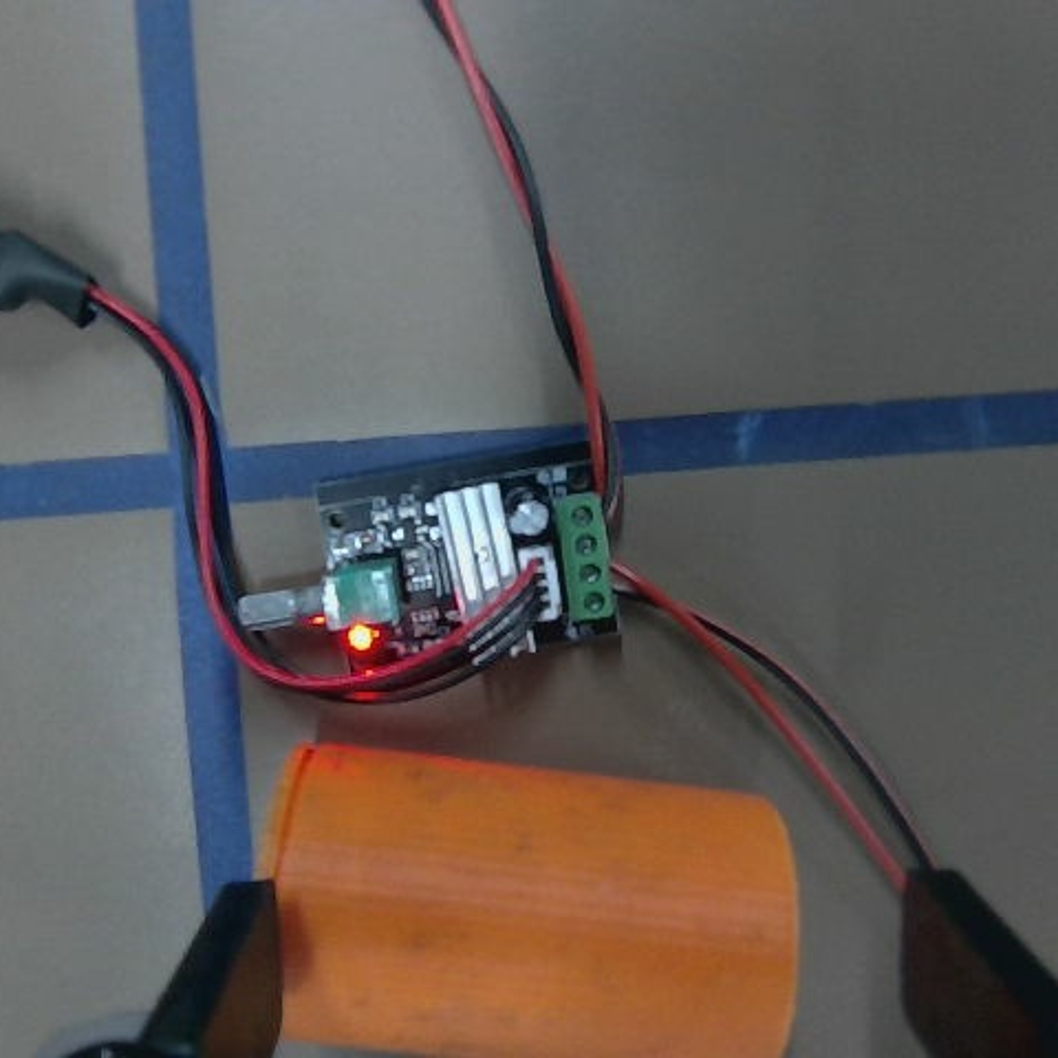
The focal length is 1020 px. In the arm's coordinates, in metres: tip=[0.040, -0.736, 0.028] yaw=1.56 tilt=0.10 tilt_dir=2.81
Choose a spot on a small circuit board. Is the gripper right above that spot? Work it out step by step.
Small circuit board: pixel (430, 541)
Spot straight below the gripper: (581, 899)
Error right in the image ≈ -0.023 m
Error up in the image ≈ 0.056 m
Image right, in the arm's axes = (cos(yaw), sin(yaw)) = (cos(1.56), sin(1.56)) = (0.011, 1.000)
Image up, in the arm's axes = (-sin(yaw), cos(yaw)) = (-1.000, 0.011)
Move = error right · image right + error up · image up = -0.023 · (0.011, 1.000) + 0.056 · (-1.000, 0.011) = (-0.056, -0.022) m
New position = tip + move = (0.040, -0.736) + (-0.056, -0.022) = (-0.016, -0.758) m
Length of the move = √((-0.056)² + (-0.022)²) = 0.060 m
Lined up (within 0.02 m)? 0.060 ≥ 0.02, so no
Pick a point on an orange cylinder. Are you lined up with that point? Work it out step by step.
Orange cylinder: pixel (479, 909)
Spot straight below the gripper: (581, 899)
Error right in the image ≈ -0.015 m
Error up in the image ≈ 0.003 m
Image right, in the arm's axes = (cos(yaw), sin(yaw)) = (cos(1.56), sin(1.56)) = (0.011, 1.000)
Image up, in the arm's axes = (-sin(yaw), cos(yaw)) = (-1.000, 0.011)
Move = error right · image right + error up · image up = -0.015 · (0.011, 1.000) + 0.003 · (-1.000, 0.011) = (-0.003, -0.015) m
New position = tip + move = (0.040, -0.736) + (-0.003, -0.015) = (0.037, -0.751) m
Length of the move = √((-0.003)² + (-0.015)²) = 0.015 m
Lined up (within 0.02 m)? 0.015 < 0.02, so yes
